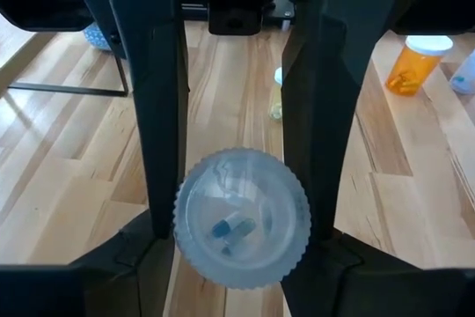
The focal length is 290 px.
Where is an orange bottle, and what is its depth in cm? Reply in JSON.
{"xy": [425, 48], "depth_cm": 31.8}
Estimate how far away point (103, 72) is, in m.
0.423
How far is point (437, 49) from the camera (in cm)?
31.5
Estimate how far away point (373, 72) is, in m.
0.397
